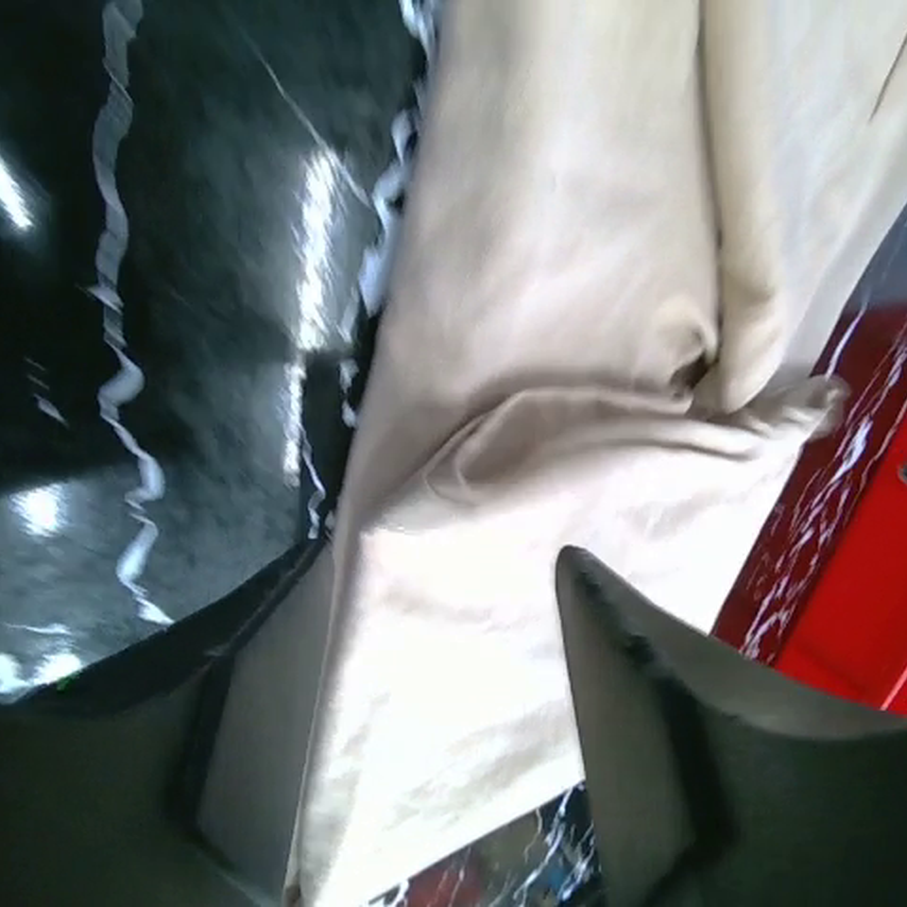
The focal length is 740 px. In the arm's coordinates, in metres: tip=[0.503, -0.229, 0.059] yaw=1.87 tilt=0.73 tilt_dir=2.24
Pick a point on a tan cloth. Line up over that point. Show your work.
Tan cloth: pixel (565, 284)
Going straight down, the gripper lands at: (340, 468)
Error right in the picture ≈ 0.065 m
Error up in the picture ≈ 0.030 m
Picture right, in the arm's axes = (cos(yaw), sin(yaw)) = (cos(1.87), sin(1.87)) = (-0.295, 0.956)
Picture up, in the arm's axes = (-sin(yaw), cos(yaw)) = (-0.956, -0.295)
Move = error right × picture right + error up × picture up = 0.065 × (-0.295, 0.956) + 0.030 × (-0.956, -0.295) = (-0.048, 0.053) m
New position = tip + move = (0.503, -0.229) + (-0.048, 0.053) = (0.455, -0.176) m
Distance to move = √((-0.048)² + 0.053²) = 0.072 m
Already lined up (within 0.02 m)? 0.072 ≥ 0.02, so no
